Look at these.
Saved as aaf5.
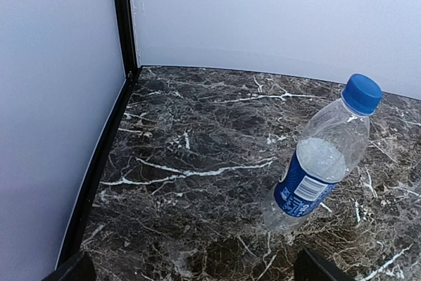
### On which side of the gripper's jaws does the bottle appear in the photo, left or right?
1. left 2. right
2.

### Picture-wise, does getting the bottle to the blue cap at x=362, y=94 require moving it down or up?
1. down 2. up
2.

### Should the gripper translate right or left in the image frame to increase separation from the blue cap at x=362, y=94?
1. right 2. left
2.

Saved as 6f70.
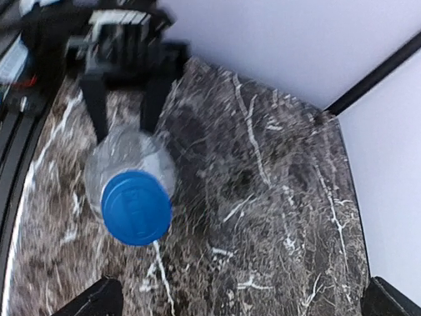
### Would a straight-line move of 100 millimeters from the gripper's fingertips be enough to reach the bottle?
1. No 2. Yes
2.

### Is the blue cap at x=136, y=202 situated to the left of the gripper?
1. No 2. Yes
2.

